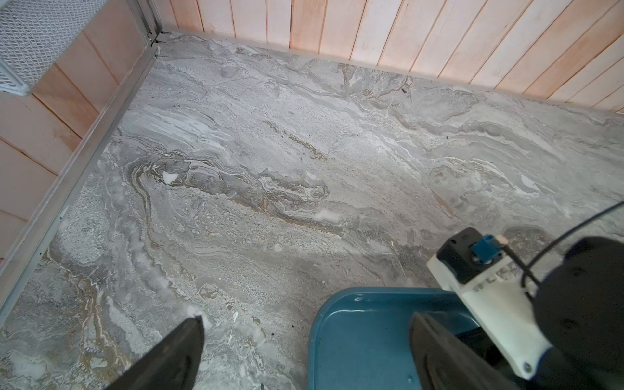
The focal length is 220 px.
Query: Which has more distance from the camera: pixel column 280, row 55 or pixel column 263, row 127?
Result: Pixel column 280, row 55.
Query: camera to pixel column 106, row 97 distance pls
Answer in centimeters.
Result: 38.5 cm.
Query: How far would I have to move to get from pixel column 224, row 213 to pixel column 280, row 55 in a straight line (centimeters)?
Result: 33.1 cm.
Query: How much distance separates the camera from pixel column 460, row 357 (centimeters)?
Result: 6.7 cm.
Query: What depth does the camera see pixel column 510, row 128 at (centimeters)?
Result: 42.3 cm.
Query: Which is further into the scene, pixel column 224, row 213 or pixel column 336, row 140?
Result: Pixel column 336, row 140.
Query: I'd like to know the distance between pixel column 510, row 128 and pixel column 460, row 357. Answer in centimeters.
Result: 52.6 cm.
